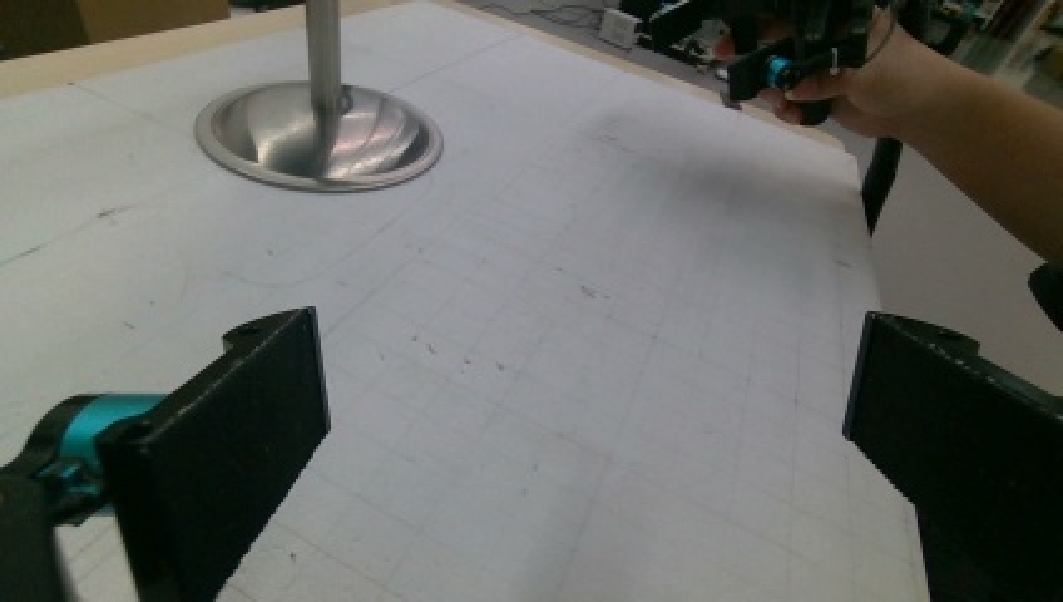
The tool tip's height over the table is 10 centimetres.
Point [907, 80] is 10 centimetres above the table.
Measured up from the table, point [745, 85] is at 9 centimetres.
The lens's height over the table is 17 centimetres.
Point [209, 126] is 0 centimetres above the table.
